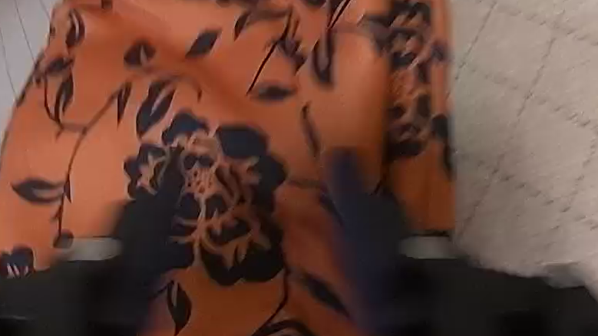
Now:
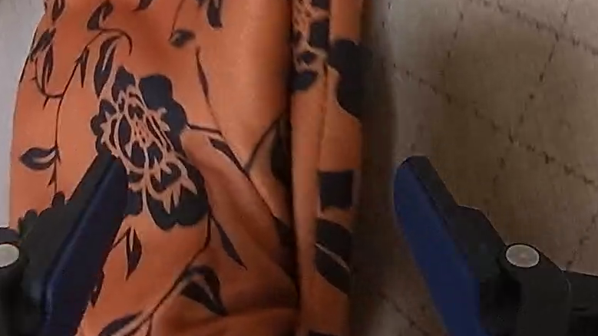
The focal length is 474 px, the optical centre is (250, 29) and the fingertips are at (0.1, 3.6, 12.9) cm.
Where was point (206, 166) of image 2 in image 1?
[306, 222]
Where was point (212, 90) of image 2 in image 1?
[323, 149]
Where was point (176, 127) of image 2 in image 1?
[271, 180]
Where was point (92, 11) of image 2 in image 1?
[127, 47]
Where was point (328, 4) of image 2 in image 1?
[429, 84]
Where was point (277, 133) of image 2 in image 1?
[379, 192]
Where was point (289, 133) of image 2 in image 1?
[388, 198]
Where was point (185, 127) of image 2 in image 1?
[283, 181]
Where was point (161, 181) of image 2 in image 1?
[222, 235]
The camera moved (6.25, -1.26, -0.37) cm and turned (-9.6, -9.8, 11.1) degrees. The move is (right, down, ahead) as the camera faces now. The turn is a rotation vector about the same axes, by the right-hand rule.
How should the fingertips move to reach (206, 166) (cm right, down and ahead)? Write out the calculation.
In image 1: (306, 222)
Lens distortion: large, but it mostly cancels out here
With the camera's turn undone = (306, 222) rotated by (9.6, 9.8, -11.1) degrees = (414, 119)
Parallax in x = 414 - 206 = 208 px
Pixels from centre = 414 - 250 = 164 px
Depth = (focal length * move right - pixels from centre * move ahead) / parallax = (474 * 6.25 - 164 * (-0.37)) / 208 = (2962.5 - (-60.68)) / 208 = 3023.18 / 208 = 14.5 cm
Right of the camera = (x - centre x) * depth / focal length = (206 - 250) * 14.5 / 474 = -1.3 cm
Down from the camera = (y - centre y) * depth / focal length = (166 - 29) * 14.5 / 474 = 4.2 cm
Offset = (right, down, depth) - fingertips = (-1.3, 4.2, 14.5) - (0.1, 3.6, 12.9) = (-1.4, 0.6, 1.6) cm
Would closing now pinch that exact spot? maybe
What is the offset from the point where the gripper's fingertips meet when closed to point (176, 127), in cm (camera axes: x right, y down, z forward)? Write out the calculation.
In image 1: (271, 180)
Lens distortion: small
With the camera's turn undone = (271, 180) rotated by (9.6, 9.8, -11.1) degrees = (372, 85)
Parallax in x = 372 - 176 = 196 px
Pixels from centre = 372 - 250 = 122 px
Depth = (focal length * move right - pixels from centre * move ahead) / parallax = (474 * 6.25 - 122 * (-0.37)) / 196 = (2962.5 - (-45.14)) / 196 = 3007.64 / 196 = 15.3 cm
Right of the camera = (x - centre x) * depth / focal length = (176 - 250) * 15.3 / 474 = -2.4 cm
Down from the camera = (y - centre y) * depth / focal length = (127 - 29) * 15.3 / 474 = 3.2 cm
Offset = (right, down, depth) - fingertips = (-2.4, 3.2, 15.3) - (0.1, 3.6, 12.9) = (-2.5, -0.4, 2.4) cm
Would closing now pinch that exact spot? no
